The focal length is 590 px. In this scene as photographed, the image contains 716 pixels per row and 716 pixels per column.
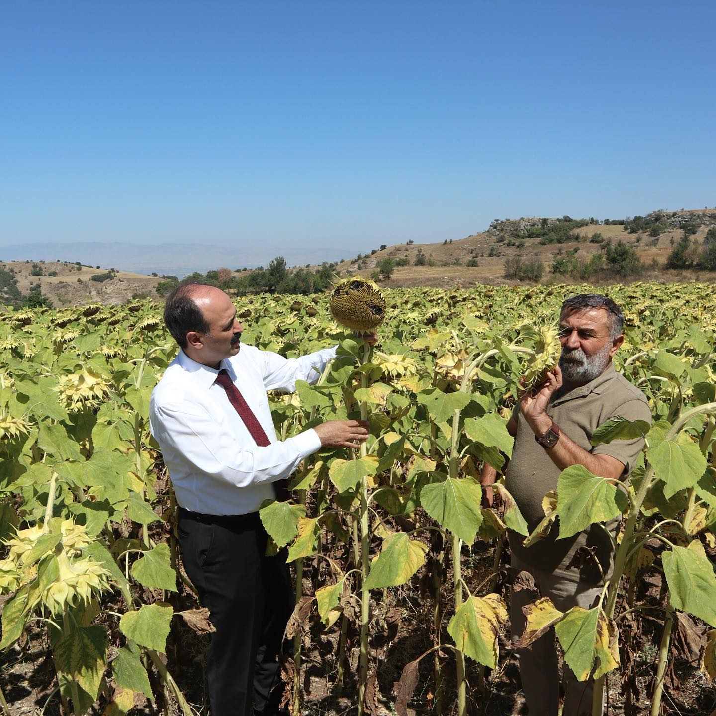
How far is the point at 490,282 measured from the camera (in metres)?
38.2

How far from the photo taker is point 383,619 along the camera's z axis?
142 inches

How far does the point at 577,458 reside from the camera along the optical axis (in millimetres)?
2371

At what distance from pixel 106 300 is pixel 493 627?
172 ft

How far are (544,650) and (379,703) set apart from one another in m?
1.14

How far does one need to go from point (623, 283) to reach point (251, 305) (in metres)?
31.3

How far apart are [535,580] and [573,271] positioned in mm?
41425

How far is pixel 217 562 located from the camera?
2713 mm

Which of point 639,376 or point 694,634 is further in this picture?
point 639,376

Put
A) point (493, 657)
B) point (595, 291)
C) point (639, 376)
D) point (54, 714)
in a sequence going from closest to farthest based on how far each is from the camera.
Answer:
point (493, 657)
point (54, 714)
point (639, 376)
point (595, 291)

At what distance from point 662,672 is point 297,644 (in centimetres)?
172

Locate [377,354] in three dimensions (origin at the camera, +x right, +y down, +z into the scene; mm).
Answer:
(80, -15, 2424)

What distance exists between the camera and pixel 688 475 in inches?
64.9

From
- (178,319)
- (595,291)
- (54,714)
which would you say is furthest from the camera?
(595,291)

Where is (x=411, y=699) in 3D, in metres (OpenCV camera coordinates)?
(0.31, 1.95, 3.39)

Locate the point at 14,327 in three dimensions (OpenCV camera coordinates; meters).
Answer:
(-5.53, -0.49, 9.55)

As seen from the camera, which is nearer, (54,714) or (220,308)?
(220,308)

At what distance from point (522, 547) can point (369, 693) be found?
1001 millimetres

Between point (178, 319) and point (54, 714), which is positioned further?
point (54, 714)

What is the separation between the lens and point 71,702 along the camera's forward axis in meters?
3.29

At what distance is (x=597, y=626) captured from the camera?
1900mm

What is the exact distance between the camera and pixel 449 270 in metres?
48.9

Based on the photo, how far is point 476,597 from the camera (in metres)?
2.25
